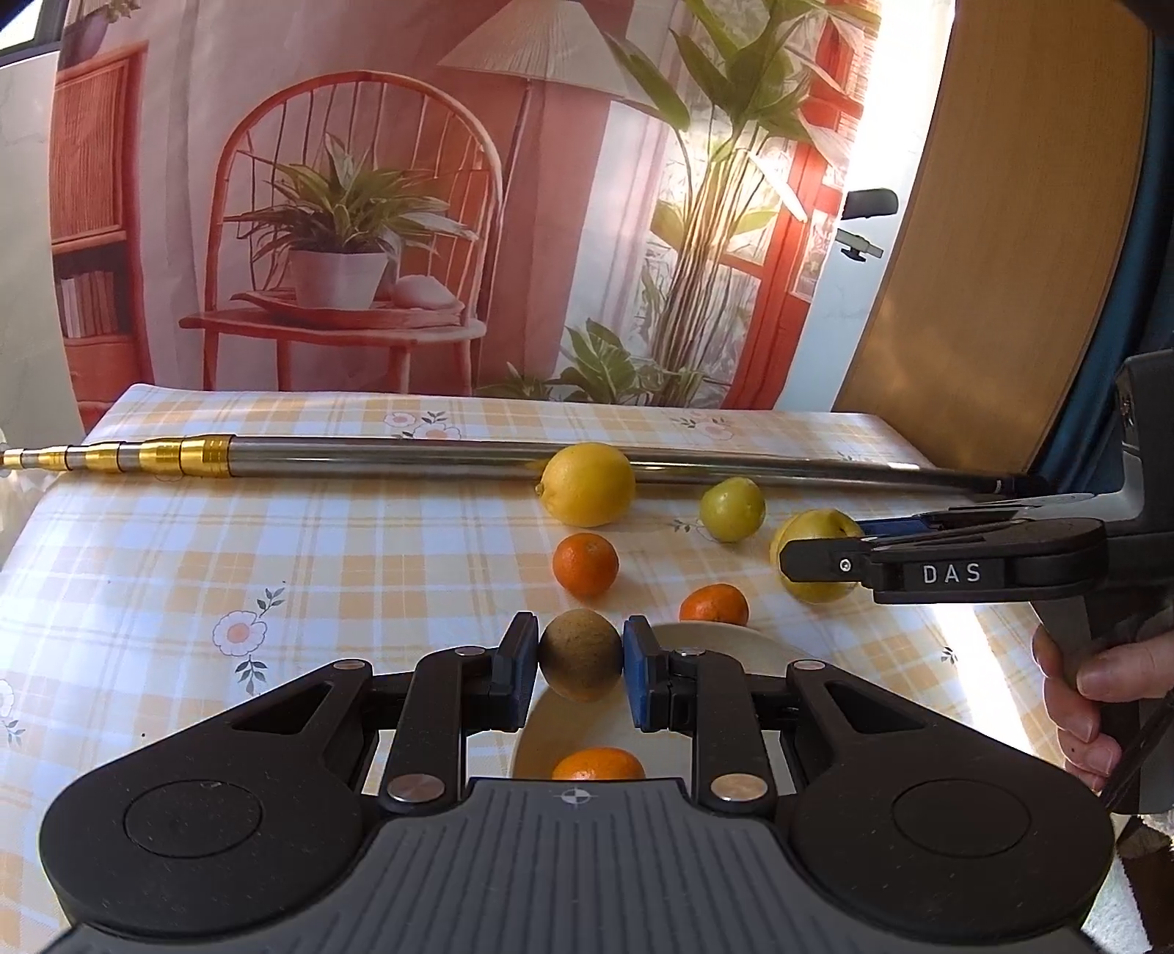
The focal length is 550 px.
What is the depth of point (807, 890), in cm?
4.1
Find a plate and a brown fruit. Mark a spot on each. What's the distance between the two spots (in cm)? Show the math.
Plate: pixel (727, 635), depth: about 27.8 cm
Brown fruit: pixel (580, 654), depth: about 13.7 cm
Gap across the image: about 8.6 cm
Depth gap = 27.8 - 13.7 = 14.1 cm
Straight-line distance = sqrt(gap across the image^2 + depth gap^2) = sqrt(8.6^2 + 14.1^2) = 16.5 cm
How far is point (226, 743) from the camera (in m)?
0.061
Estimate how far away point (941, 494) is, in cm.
51.6
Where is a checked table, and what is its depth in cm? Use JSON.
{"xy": [147, 573], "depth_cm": 25.3}
